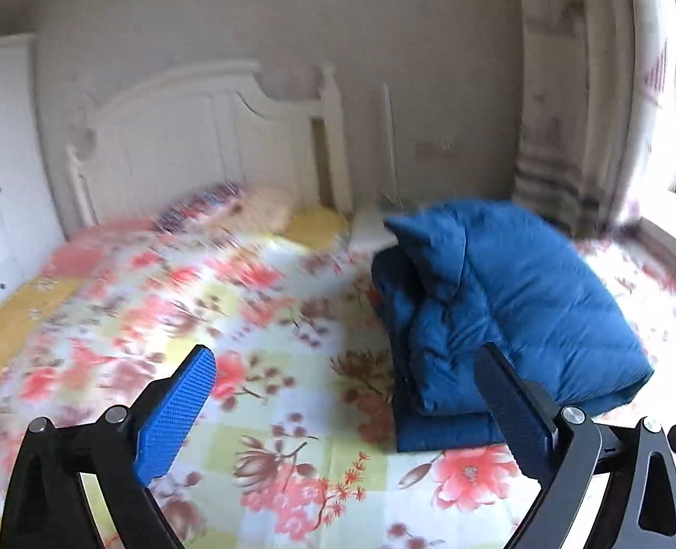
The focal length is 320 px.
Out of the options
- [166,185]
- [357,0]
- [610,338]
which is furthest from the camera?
[166,185]

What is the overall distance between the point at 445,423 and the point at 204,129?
1.324 meters

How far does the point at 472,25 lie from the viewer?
0.821 m

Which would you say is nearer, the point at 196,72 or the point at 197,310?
the point at 197,310

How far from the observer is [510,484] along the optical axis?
0.208 meters

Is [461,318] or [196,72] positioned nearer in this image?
[461,318]

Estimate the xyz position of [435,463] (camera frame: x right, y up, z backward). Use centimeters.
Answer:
(8.8, -17.5, -24.7)

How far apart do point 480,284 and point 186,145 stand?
1323mm

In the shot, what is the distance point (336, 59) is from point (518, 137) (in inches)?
29.82

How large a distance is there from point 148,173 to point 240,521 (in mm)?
1510

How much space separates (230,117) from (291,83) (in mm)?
277

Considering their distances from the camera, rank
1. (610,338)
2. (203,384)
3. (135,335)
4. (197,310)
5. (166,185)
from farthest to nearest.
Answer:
(166,185), (197,310), (135,335), (610,338), (203,384)

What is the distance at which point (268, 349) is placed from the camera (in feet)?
1.341

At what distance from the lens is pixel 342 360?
0.378 metres

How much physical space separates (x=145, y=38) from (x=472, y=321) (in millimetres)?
1665

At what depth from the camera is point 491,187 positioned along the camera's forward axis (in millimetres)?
1144

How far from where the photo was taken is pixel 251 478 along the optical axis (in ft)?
0.833

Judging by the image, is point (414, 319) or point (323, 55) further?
point (323, 55)

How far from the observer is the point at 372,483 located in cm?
24.0

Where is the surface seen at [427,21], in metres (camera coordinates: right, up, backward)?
(0.317, 0.910, -0.850)

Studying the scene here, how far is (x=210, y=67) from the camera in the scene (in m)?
0.992

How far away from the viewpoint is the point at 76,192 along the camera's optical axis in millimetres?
1365

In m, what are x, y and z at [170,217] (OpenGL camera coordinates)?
(-0.604, 0.201, -1.026)
